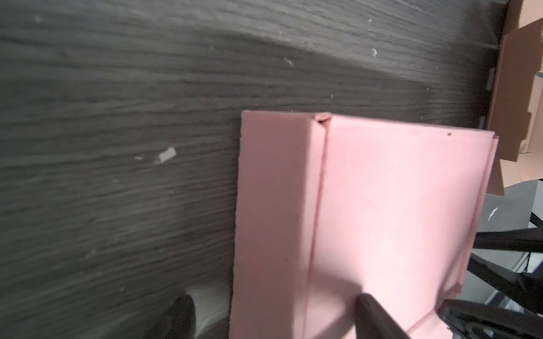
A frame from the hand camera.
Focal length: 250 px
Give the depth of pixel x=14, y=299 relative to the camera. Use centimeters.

6.9 centimeters

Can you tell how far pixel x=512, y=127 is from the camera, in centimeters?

19.4 centimeters

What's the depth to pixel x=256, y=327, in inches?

3.6 inches

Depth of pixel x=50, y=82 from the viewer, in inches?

2.6 inches

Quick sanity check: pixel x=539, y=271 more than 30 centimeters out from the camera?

no

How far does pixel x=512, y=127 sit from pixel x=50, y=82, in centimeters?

27.7 centimeters

